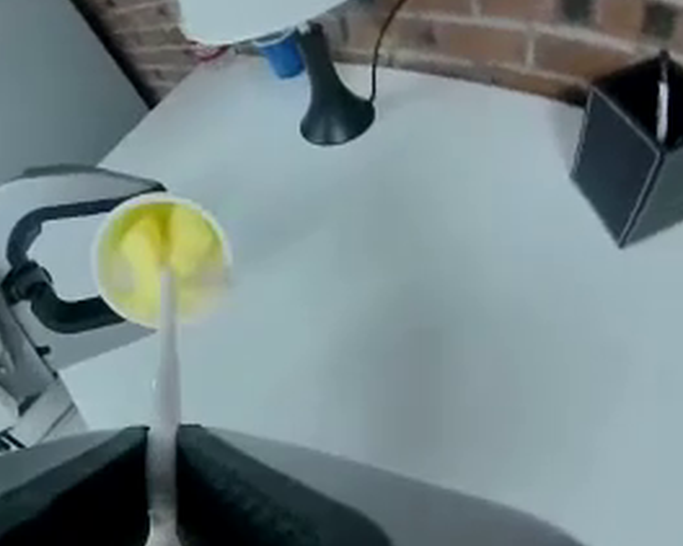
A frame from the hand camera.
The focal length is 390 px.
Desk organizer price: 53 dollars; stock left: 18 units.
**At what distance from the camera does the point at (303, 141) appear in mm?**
499

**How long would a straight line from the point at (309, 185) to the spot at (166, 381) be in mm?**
372

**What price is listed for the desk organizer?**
The desk organizer is listed at 53 dollars.

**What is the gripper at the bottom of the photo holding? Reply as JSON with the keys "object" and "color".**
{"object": "long thin utensil", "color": "white"}

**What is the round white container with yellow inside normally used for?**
It is normally used to hold food or drink.

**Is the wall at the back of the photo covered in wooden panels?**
No, the wall is made of brick.

